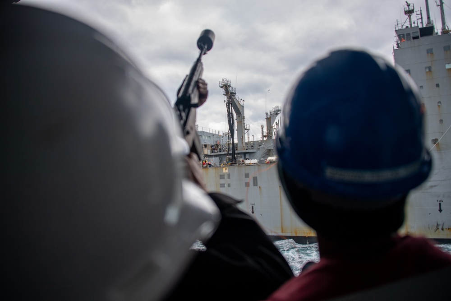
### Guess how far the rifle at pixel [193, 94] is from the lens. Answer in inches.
69.8 in

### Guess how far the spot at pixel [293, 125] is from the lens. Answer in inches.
37.9 in

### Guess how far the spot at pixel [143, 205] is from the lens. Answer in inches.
26.5 in

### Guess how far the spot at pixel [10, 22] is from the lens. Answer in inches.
27.2 in

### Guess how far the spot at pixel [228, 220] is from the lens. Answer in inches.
50.0 in

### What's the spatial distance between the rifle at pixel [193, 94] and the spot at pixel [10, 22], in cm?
111.7 cm

